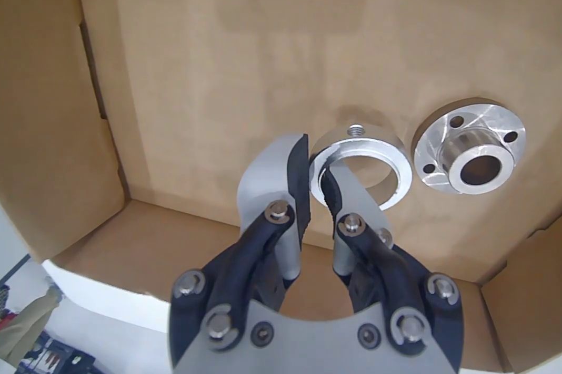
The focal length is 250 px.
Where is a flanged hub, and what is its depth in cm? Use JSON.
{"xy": [461, 146], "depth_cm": 11.8}
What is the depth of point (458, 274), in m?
0.198
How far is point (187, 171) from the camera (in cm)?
17.1
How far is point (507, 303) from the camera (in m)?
0.171
